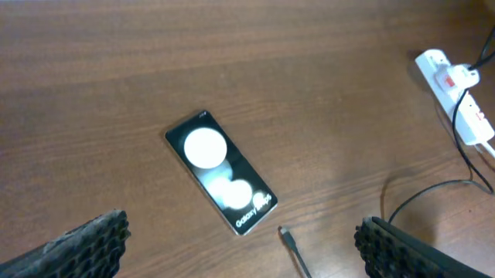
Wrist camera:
What's the depth of the phone near (244, 200) in this frame? Measure in inches. Round it.

13

Teleop here, how wide is the phone near (244, 200) so I can set the jaws? Measure in inches. Round it.

3

Give me a length estimate for the phone near (244, 200). Measure in inches. Round it.

6

